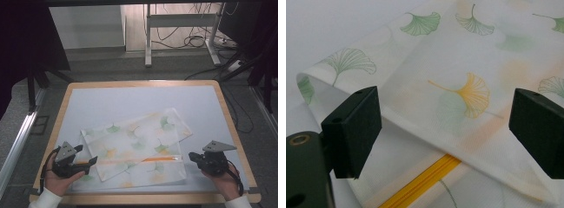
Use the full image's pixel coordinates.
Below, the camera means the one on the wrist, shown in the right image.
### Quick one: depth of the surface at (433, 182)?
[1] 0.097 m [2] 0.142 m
[2]

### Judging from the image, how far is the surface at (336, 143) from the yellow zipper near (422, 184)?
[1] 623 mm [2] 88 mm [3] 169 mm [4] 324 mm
[2]

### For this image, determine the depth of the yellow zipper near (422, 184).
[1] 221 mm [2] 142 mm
[2]

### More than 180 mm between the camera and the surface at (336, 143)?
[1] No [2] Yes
[1]

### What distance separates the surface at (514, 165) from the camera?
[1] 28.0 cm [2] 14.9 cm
[2]

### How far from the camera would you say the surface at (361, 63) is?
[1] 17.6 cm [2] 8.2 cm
[1]

